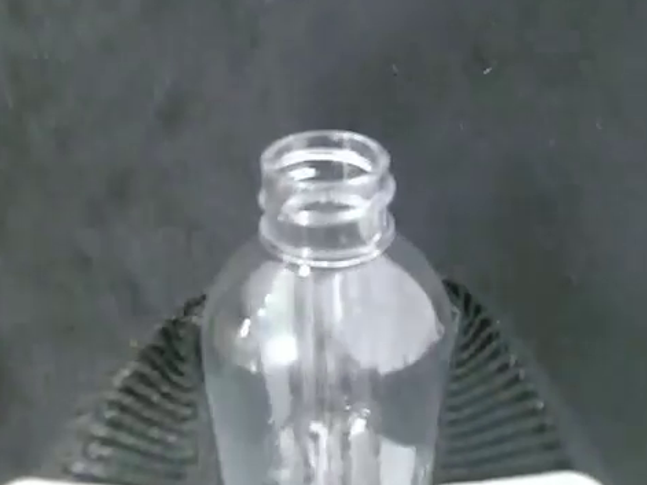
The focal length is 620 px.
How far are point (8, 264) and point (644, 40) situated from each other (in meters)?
0.172

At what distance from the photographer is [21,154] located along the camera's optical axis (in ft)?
0.513

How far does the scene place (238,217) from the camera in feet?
0.524

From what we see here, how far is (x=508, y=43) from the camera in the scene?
15.6cm

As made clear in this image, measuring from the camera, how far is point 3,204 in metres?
0.158

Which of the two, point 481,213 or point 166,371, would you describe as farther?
point 481,213

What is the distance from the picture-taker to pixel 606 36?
0.516 ft

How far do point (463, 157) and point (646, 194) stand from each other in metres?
0.051

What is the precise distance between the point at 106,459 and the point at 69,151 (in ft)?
0.299

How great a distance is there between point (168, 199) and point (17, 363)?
57 mm

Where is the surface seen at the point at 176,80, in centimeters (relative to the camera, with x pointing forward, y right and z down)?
(15.5, -3.6, -4.0)

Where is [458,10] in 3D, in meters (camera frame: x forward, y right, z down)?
(0.155, 0.034, -0.059)

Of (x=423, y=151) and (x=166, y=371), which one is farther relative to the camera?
(x=423, y=151)

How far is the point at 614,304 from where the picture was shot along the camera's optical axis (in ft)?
0.546

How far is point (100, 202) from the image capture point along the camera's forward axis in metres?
0.158

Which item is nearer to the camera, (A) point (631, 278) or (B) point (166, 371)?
(B) point (166, 371)

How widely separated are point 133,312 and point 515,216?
102 millimetres

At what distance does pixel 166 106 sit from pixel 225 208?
29mm

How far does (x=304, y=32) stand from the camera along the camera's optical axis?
154 mm

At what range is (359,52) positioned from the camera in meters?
0.155

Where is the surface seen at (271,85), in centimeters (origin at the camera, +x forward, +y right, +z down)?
(15.5, -1.3, -3.9)
